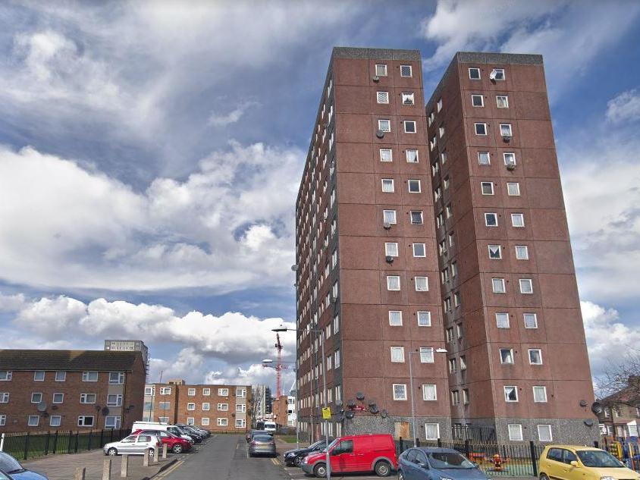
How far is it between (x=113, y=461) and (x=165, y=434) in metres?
10.4

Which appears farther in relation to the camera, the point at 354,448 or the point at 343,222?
the point at 343,222

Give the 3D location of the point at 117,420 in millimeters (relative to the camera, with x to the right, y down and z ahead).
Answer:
(-25639, 22897, 71438)

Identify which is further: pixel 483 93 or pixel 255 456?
pixel 483 93

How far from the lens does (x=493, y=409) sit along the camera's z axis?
4291cm

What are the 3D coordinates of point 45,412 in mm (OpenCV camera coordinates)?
(-34443, 21628, 70750)

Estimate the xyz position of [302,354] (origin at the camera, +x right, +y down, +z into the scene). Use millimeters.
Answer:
(-2390, 16039, 78875)

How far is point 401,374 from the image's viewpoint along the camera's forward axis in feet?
147

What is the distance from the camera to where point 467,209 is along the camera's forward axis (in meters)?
49.9

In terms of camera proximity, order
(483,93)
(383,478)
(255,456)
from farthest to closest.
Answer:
(483,93) > (255,456) > (383,478)

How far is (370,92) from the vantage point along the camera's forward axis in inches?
2092

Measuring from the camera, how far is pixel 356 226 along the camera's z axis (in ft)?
161

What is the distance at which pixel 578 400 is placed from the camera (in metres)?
43.5

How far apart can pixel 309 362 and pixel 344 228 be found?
26406mm

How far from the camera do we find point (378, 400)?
144ft

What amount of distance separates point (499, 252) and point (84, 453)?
1428 inches

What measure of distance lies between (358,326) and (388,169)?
14.6m

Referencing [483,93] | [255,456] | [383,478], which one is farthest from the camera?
[483,93]

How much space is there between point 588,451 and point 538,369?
2597 cm

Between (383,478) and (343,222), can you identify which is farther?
(343,222)

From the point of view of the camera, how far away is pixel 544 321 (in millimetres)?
45406

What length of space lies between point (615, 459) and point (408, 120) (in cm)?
3851

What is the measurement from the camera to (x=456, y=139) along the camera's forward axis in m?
53.0
